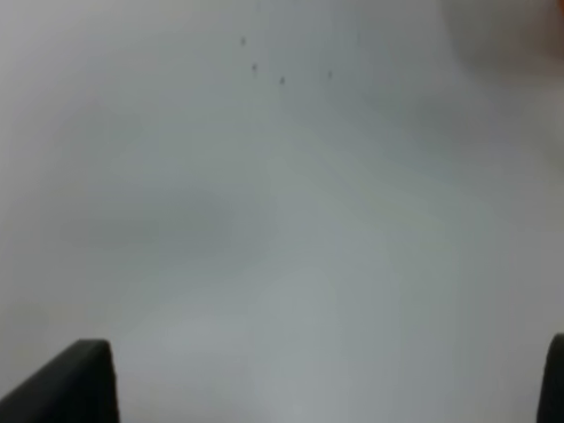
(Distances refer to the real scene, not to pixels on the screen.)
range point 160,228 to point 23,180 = 9.4 cm
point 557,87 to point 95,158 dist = 31.2 cm
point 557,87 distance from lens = 47.2 cm
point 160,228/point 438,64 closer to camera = point 160,228
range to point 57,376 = 10.5 cm
